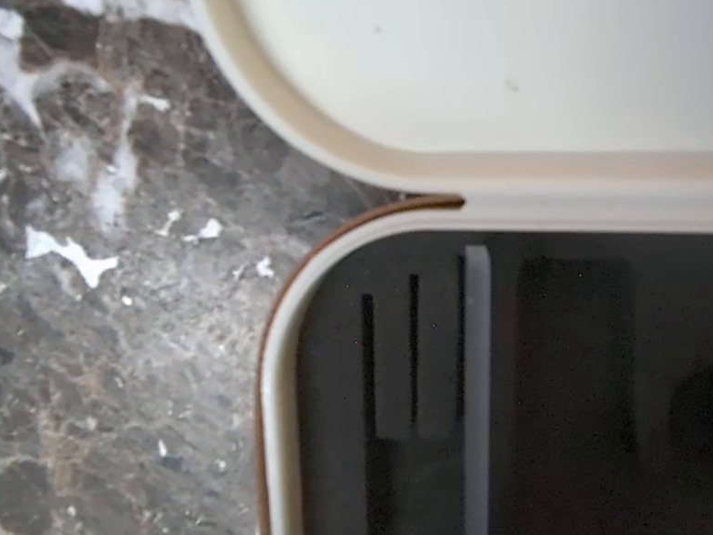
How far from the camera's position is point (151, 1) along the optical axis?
4.61 inches

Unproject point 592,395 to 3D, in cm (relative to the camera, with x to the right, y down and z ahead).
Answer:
(4.0, 2.0, 9.8)

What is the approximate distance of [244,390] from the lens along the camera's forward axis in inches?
5.02

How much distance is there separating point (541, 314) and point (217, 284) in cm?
6.2

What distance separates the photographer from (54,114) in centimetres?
12.7

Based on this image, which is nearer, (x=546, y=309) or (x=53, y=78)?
(x=546, y=309)

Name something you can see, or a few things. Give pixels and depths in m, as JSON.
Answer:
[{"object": "black insert", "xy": [595, 478], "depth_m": 0.101}]

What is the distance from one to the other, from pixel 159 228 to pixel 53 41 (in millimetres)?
37

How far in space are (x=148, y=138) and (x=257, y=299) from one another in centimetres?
3.4

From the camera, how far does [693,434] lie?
95 millimetres

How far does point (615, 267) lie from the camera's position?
92 millimetres

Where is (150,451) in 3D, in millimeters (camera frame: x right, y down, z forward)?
(-39, 34, 136)

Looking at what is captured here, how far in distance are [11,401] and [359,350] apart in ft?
0.26

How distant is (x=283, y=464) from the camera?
0.348 feet

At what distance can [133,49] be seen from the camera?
12.0 cm

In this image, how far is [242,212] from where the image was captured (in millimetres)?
120

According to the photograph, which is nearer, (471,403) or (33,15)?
(471,403)

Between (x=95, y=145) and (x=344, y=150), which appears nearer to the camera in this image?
(x=344, y=150)
